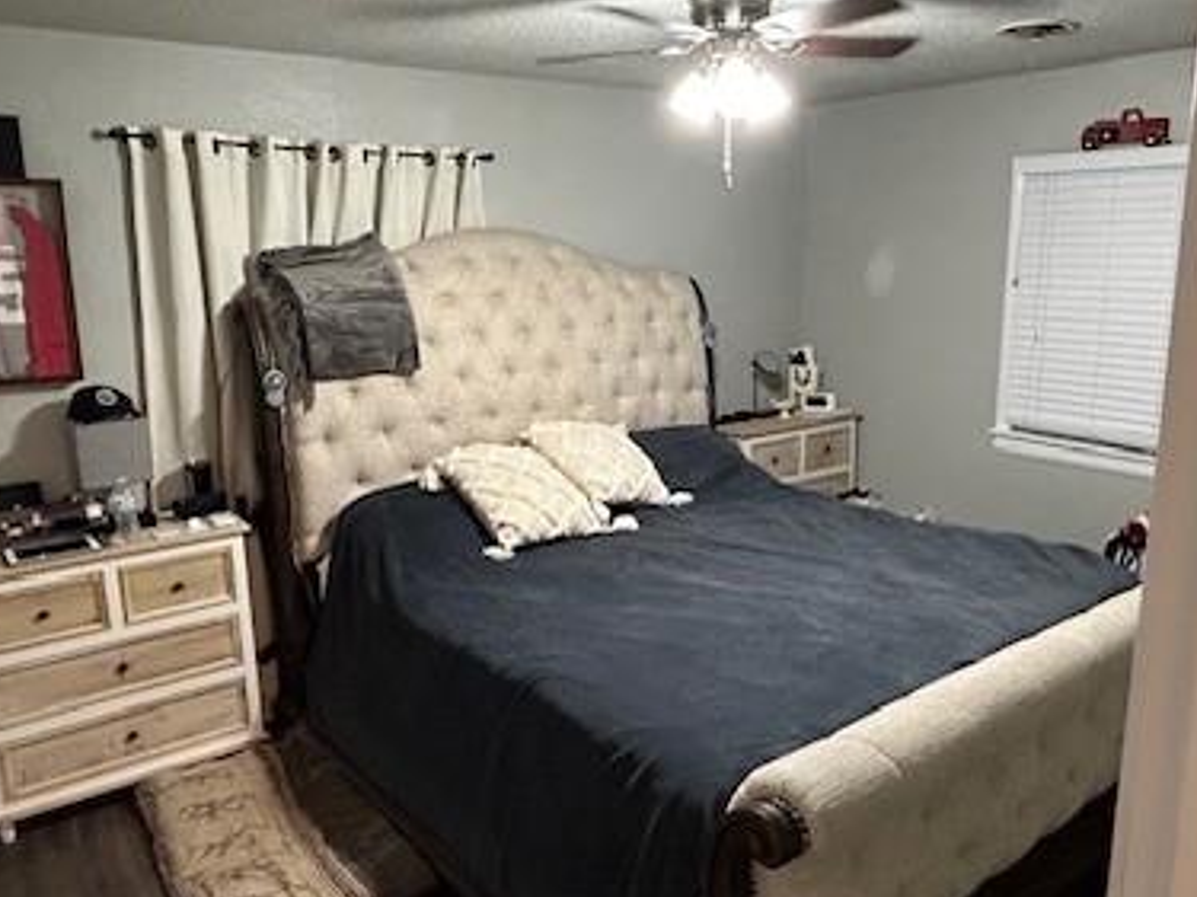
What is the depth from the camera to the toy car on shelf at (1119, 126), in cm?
362.5
